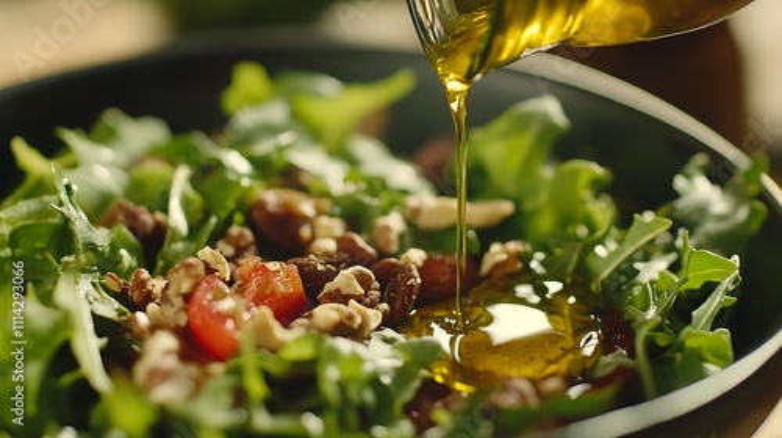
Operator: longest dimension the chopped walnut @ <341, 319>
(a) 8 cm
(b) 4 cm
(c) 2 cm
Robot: (c)
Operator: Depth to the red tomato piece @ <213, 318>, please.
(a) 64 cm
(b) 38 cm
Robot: (b)
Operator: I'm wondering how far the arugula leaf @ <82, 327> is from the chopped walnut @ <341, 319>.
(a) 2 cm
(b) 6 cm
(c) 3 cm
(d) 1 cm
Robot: (b)
